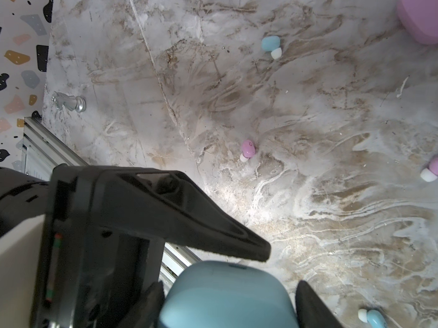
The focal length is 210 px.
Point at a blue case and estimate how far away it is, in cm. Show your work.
Pixel: (229, 311)
Opposite edges: (161, 311), (295, 311)
Size in the image = 295 - 161 = 134 px
Real size: about 5.6 cm
Depth = focal length * real size / size in the image = 210 * 5.6 / 134 = 8.8 cm
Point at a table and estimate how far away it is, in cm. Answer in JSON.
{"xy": [357, 214], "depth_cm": 23.5}
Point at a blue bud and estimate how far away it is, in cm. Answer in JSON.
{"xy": [373, 320], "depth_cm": 23.0}
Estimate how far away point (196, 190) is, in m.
0.132
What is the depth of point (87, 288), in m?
0.097
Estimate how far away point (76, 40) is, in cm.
40.5
